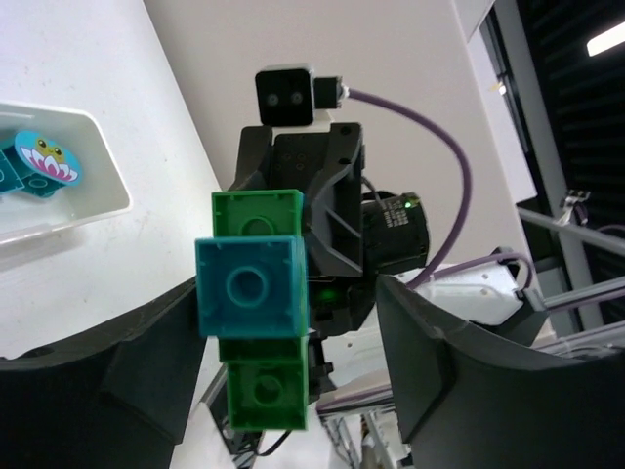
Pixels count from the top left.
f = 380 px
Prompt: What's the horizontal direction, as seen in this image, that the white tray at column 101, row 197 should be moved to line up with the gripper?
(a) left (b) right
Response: (b) right

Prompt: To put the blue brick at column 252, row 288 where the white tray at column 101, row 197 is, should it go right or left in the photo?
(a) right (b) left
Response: (b) left

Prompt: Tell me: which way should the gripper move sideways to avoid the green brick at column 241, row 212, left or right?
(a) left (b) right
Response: (b) right

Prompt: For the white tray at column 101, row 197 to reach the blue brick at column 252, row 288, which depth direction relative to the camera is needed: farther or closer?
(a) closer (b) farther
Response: (a) closer

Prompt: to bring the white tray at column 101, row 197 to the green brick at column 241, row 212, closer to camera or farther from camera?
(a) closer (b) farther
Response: (a) closer

